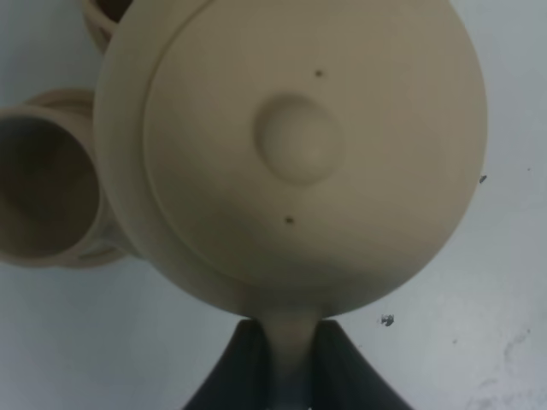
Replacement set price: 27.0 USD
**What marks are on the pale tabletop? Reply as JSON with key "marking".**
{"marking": "dark specks"}

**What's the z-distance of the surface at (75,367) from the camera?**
~226 mm.

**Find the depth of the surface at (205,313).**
~222 mm.

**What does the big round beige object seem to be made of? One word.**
Plastic

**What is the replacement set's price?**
The replacement set costs 27.0 USD.

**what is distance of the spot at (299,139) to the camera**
~97 mm.

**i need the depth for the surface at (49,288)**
~221 mm.

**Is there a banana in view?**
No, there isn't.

